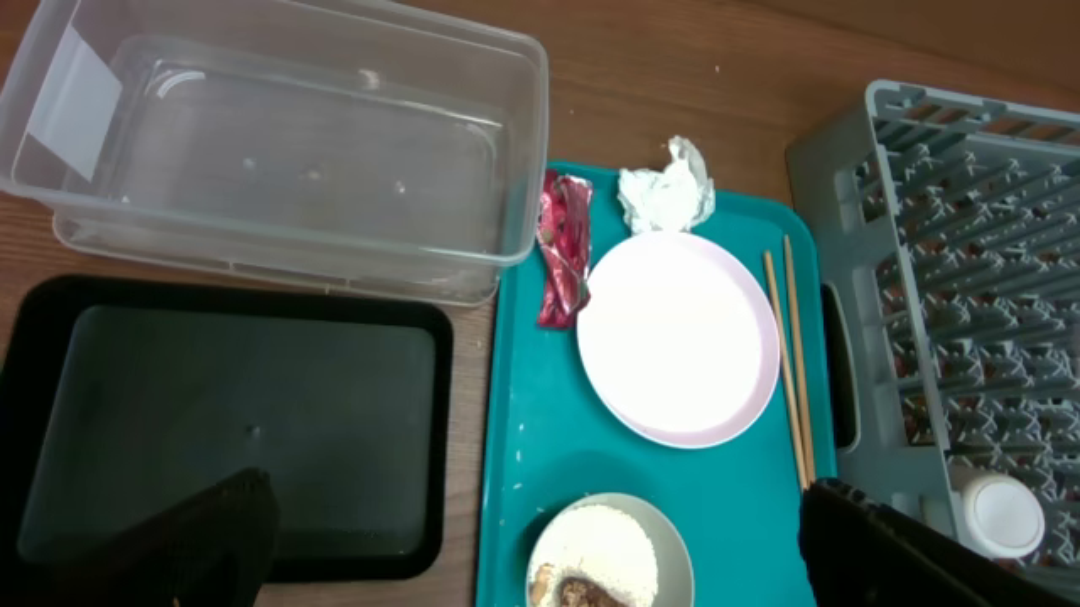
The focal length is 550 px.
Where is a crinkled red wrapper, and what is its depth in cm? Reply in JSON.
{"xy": [564, 238], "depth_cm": 46.3}
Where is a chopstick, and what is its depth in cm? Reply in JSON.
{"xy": [770, 272], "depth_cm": 51.8}
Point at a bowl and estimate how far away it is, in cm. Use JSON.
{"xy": [669, 547], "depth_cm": 40.1}
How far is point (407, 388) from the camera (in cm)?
41.4
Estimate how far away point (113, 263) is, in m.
0.390
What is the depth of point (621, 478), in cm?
43.4
